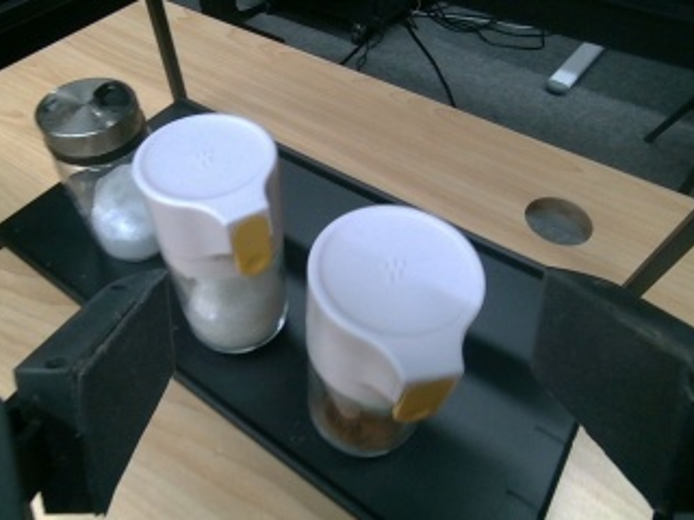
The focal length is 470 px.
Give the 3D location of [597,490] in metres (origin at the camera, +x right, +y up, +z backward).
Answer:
(0.132, -0.122, -0.259)

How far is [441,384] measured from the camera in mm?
143

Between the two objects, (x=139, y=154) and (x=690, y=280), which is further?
(x=690, y=280)

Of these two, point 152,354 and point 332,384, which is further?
point 332,384

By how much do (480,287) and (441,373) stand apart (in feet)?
0.11

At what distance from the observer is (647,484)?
0.07 meters

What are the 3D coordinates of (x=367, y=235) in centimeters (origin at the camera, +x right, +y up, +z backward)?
(0.7, 0.9, -17.0)

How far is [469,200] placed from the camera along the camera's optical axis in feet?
1.27

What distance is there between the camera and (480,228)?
1.208 feet

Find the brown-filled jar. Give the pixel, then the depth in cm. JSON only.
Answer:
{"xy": [387, 326], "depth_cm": 14.8}

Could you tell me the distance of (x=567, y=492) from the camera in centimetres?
25.7

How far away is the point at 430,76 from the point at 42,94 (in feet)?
4.59

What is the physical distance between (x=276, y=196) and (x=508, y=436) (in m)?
0.18

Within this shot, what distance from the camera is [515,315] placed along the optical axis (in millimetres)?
307

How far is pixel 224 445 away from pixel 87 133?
0.18 m

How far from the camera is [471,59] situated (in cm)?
169.6

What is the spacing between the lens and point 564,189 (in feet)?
1.31

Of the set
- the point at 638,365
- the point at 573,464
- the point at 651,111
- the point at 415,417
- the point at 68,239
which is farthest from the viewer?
the point at 651,111
